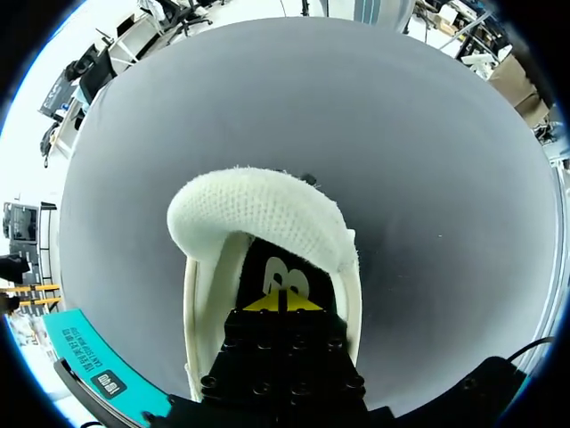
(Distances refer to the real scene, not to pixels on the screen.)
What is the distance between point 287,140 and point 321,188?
2.09 inches

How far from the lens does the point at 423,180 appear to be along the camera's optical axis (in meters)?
0.135

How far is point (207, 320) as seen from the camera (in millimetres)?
78

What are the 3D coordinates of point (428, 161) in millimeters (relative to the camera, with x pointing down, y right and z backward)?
(-54, 139, -135)

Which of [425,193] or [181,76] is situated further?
[181,76]

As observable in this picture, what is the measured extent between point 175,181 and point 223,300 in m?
0.139

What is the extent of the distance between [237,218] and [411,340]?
190 mm

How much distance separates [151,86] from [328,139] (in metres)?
0.325

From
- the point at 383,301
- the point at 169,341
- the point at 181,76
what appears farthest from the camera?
the point at 181,76

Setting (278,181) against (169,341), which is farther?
(169,341)

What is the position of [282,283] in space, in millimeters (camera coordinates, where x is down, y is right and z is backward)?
(38, -1, -108)

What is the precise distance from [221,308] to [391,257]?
130 millimetres

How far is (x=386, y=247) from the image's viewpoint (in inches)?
5.31

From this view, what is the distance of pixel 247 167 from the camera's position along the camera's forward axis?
6.27 inches

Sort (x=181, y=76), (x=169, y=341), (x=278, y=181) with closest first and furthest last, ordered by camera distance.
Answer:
(x=278, y=181)
(x=169, y=341)
(x=181, y=76)

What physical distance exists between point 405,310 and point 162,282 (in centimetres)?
23.9

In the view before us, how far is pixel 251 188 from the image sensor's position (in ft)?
0.180

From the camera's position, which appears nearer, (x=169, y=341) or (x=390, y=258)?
(x=390, y=258)

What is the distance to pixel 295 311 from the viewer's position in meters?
0.080

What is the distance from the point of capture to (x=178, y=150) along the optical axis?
17.5cm

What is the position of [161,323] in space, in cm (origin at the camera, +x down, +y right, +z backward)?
(12.0, -14.0, -15.8)

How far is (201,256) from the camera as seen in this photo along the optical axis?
77mm

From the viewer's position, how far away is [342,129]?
151 mm
